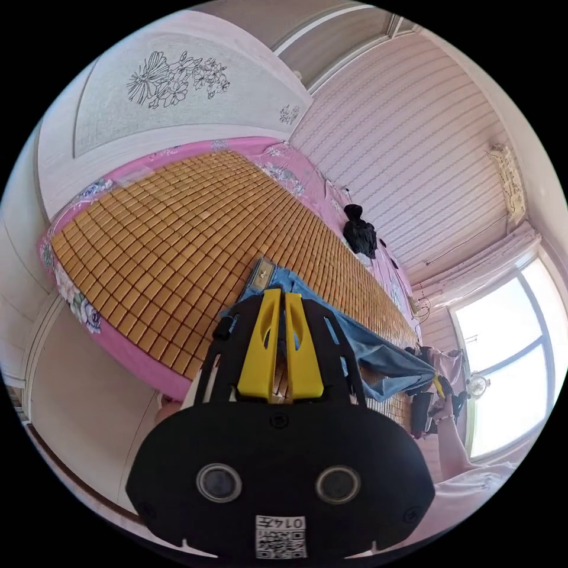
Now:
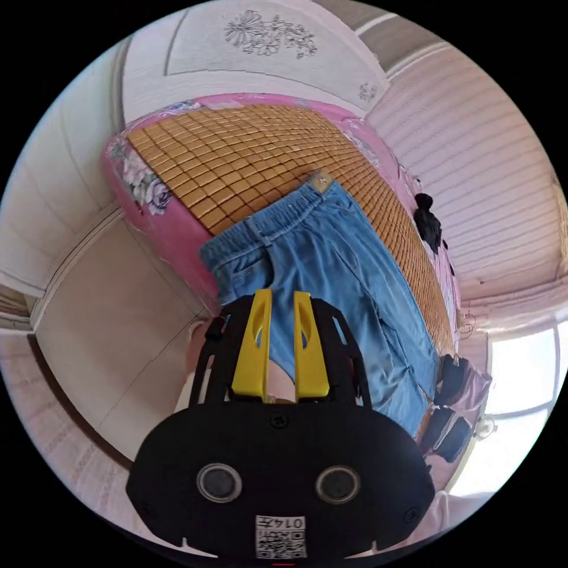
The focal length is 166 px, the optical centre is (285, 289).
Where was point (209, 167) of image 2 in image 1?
[123, 276]
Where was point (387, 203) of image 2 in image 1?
[311, 234]
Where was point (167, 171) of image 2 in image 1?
[90, 289]
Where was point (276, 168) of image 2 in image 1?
[184, 251]
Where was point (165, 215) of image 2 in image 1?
[101, 334]
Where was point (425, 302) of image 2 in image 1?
[367, 314]
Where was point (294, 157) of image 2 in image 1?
[204, 228]
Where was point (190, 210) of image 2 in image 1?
[118, 329]
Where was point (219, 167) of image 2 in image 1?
[131, 272]
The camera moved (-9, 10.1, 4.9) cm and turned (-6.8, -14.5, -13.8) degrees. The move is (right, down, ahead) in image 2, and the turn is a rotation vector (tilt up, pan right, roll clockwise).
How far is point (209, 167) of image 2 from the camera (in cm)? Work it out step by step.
Match in image 1: (123, 276)
Lens distortion: too large to triangulate
Estimated depth ≈ 23.7 cm
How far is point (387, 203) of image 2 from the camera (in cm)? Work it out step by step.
Match in image 1: (311, 234)
Lens distortion: too large to triangulate
Estimated depth ≈ 57.7 cm
